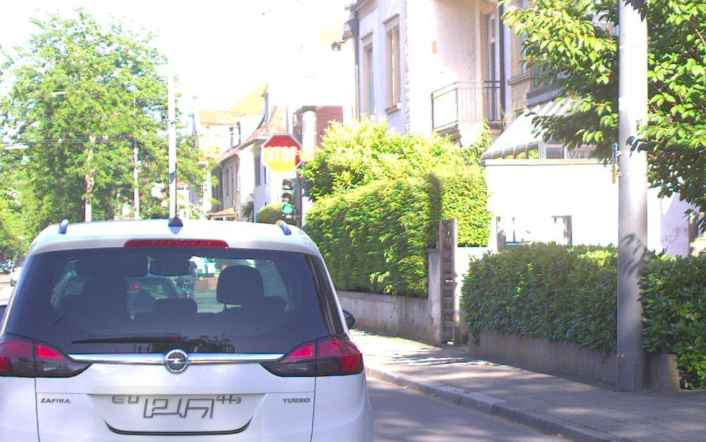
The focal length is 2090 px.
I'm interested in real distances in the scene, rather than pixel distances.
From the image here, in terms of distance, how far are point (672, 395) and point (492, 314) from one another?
824cm

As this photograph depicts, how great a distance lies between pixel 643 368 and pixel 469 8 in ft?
109

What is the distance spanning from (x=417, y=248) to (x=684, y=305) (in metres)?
14.0

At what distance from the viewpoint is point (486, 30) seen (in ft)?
173

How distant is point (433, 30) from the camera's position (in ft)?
173

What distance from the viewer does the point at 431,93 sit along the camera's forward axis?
5255 cm

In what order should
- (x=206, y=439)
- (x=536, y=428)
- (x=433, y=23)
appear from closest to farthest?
(x=206, y=439)
(x=536, y=428)
(x=433, y=23)

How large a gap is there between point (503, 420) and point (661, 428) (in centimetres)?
282

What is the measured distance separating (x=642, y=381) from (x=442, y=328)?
11.9 meters

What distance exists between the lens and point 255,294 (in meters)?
9.00

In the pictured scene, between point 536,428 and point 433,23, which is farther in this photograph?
point 433,23

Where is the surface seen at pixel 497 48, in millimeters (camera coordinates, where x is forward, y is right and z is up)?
(52219, 3601, 4282)

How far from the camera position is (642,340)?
2013 cm

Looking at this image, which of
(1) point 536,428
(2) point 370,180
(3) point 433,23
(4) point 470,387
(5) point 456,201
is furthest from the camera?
(3) point 433,23

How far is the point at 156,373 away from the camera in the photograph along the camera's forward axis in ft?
27.9

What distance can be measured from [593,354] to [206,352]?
47.8 ft

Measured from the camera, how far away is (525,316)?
26128 mm

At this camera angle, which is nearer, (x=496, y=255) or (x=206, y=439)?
(x=206, y=439)

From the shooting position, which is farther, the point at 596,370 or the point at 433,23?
the point at 433,23

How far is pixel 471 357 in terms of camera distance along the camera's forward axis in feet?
90.5

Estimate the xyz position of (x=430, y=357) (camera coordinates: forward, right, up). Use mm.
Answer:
(28436, 1053, -1837)

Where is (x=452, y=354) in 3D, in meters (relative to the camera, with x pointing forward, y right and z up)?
(28.96, 1.38, -1.83)

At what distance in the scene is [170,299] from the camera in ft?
29.1
